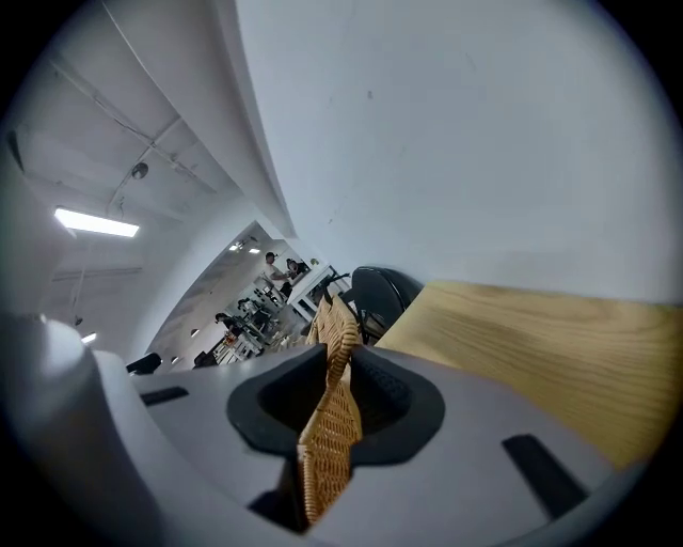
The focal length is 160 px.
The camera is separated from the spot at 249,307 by 206 inches.
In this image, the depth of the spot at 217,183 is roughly 89 inches.
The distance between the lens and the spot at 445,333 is 7 inches.
